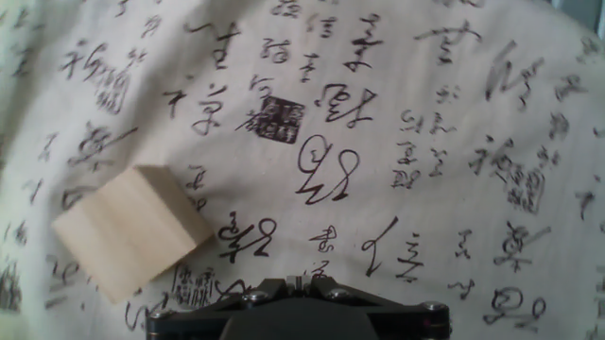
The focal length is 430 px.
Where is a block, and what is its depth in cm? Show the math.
Location: (129, 230)
Edge pixels: (102, 187), (163, 271)
Apparent size = sqrt((163 - 102)^2 + (271 - 187)^2) = 104 px
Actual size ≈ 5.9 cm
Depth = focal length * actual size / apparent size = 430 * 5.9 / 104 = 24.4 cm
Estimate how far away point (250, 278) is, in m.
0.300
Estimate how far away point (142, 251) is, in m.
0.245
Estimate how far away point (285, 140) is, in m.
0.305
